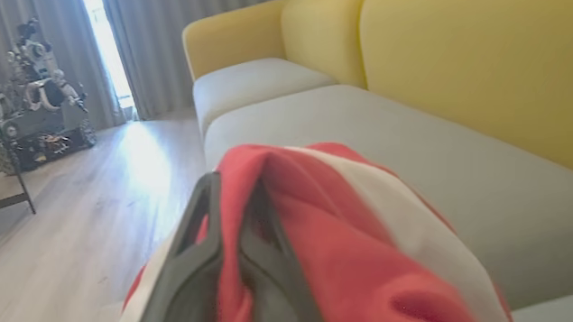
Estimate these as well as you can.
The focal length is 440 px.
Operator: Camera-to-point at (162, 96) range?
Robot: It's 3.56 m away.
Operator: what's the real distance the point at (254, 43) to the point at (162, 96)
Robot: About 1.18 m, straight-line.
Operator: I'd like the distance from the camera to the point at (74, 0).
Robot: The depth is 3.22 m.
